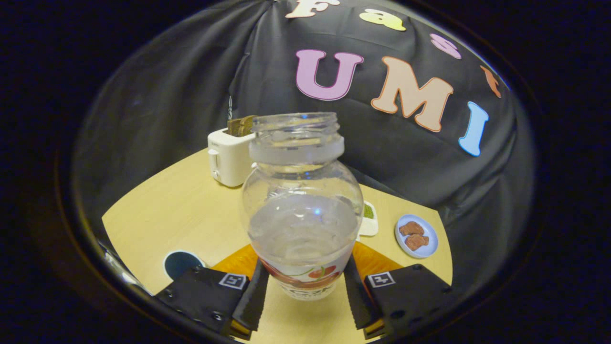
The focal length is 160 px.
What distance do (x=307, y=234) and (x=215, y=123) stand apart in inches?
37.42

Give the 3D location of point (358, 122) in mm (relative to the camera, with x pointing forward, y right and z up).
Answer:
(589, 204, 264)

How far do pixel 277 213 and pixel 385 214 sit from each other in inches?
19.13

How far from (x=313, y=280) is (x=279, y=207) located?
64 millimetres

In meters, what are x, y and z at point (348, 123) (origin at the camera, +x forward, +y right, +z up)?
(0.609, 0.166, 0.264)

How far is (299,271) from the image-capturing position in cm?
7.3

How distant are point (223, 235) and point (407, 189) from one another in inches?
28.71

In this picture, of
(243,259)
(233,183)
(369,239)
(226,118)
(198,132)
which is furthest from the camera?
(226,118)

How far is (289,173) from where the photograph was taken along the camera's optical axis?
0.068 metres

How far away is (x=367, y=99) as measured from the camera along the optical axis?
52.0cm

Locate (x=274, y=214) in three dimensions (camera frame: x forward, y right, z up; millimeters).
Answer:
(68, -16, -19)

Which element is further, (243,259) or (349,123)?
(349,123)

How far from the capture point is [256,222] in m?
0.070

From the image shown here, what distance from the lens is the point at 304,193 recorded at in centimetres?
6.9

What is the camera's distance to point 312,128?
0.207 ft

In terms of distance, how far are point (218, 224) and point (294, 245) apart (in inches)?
12.94

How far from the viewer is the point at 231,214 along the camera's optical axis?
34.8 cm

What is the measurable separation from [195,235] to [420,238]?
0.595m

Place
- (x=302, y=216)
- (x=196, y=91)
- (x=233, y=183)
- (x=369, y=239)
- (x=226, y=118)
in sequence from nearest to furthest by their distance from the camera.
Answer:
(x=302, y=216) → (x=369, y=239) → (x=233, y=183) → (x=196, y=91) → (x=226, y=118)

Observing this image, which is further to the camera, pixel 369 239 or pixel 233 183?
pixel 233 183

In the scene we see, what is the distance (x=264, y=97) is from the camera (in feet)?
2.269

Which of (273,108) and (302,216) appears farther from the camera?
(273,108)

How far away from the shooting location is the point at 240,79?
2.145ft
